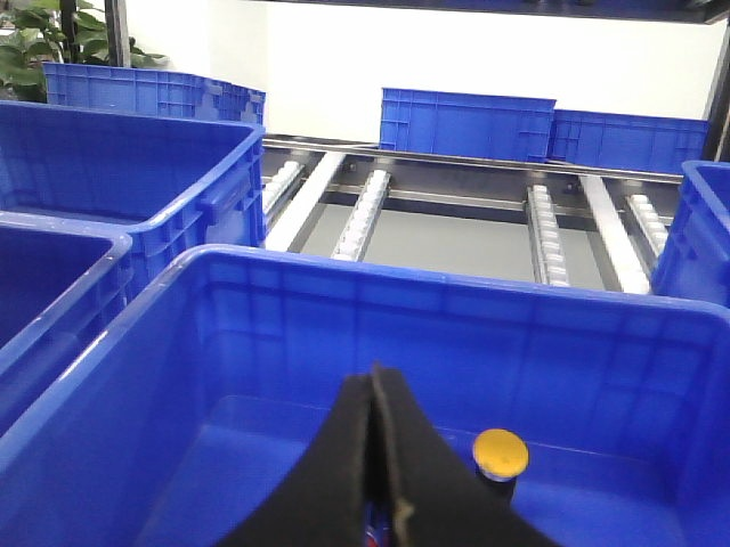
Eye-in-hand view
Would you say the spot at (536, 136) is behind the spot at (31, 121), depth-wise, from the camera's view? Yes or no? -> Yes.
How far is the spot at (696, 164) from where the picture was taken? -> Roughly 678 mm.
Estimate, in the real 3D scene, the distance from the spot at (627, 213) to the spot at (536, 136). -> Roughly 475 mm.
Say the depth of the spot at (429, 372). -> Roughly 483 mm.
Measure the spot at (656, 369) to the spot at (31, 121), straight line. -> Roughly 846 mm.
